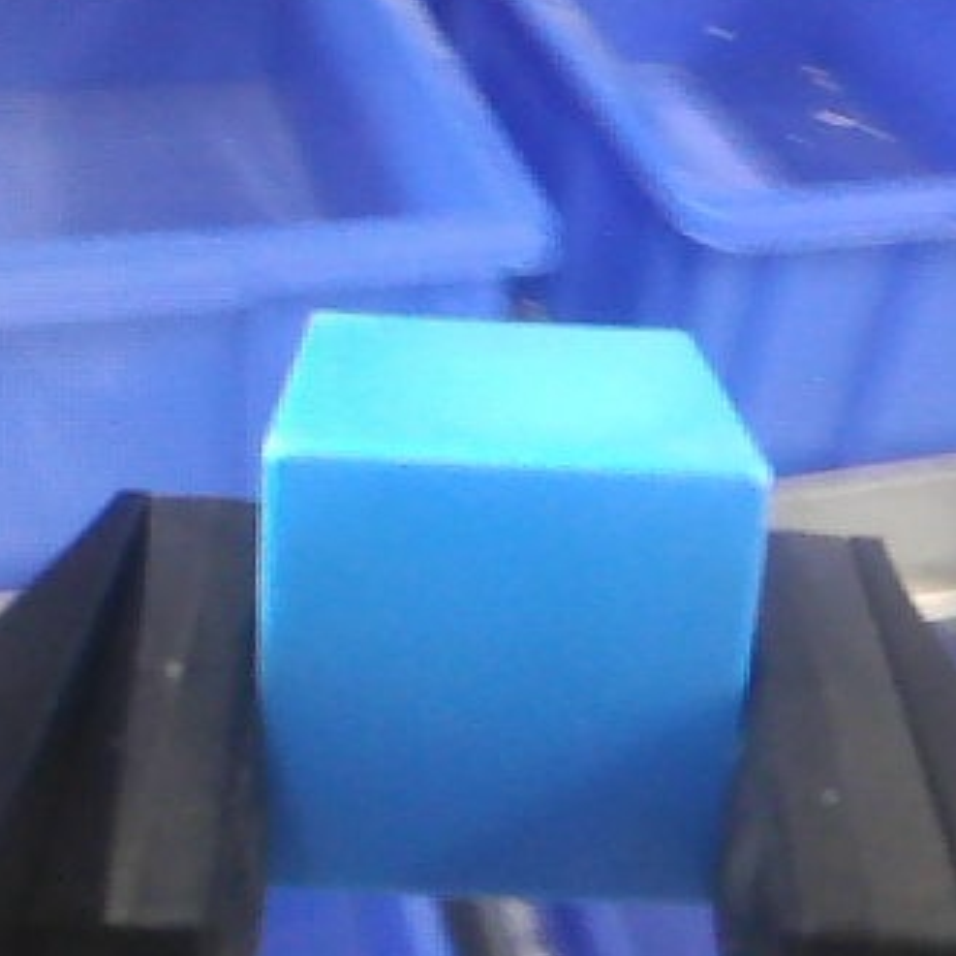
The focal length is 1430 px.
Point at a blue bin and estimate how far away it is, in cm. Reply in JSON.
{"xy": [954, 199], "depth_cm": 59.6}
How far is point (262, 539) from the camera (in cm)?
9.8
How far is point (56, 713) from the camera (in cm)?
8.4
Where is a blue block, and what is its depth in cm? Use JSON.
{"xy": [515, 512], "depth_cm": 9.6}
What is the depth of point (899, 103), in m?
0.944
